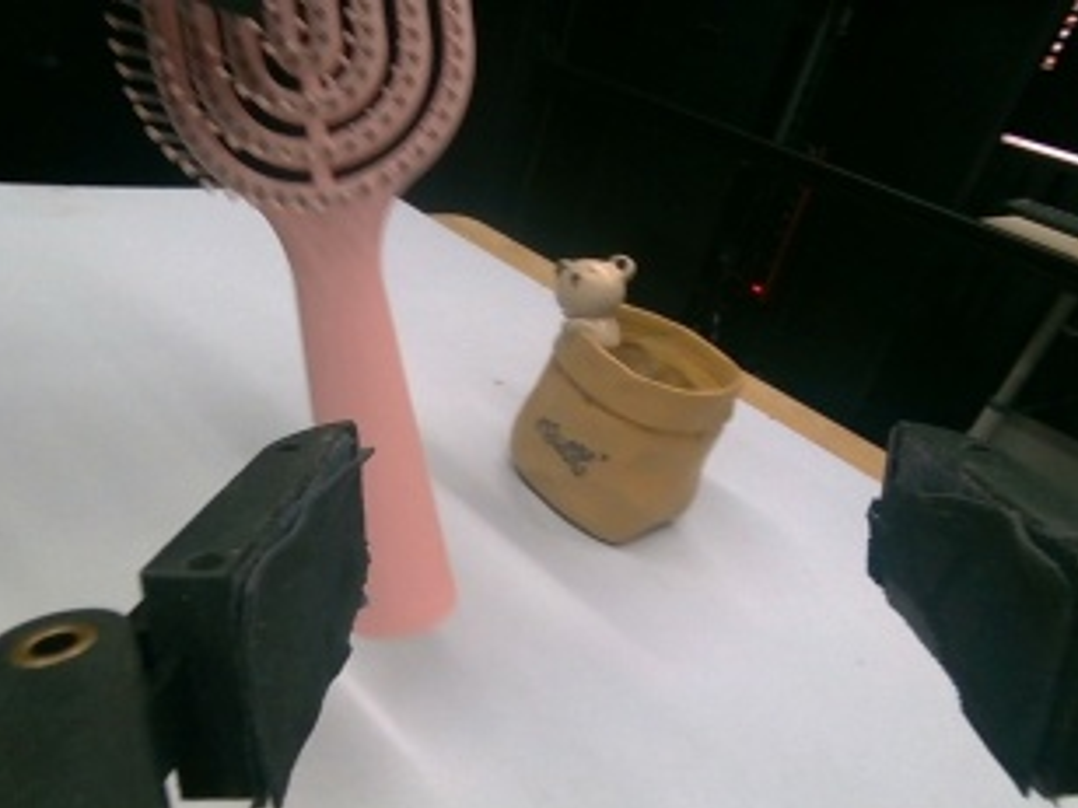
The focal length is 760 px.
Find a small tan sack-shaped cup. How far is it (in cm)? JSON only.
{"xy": [628, 407], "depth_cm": 28.7}
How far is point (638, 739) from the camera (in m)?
0.235
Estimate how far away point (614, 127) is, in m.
1.867
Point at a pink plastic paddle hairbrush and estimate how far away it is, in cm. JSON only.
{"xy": [299, 99], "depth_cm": 16.7}
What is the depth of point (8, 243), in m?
0.402
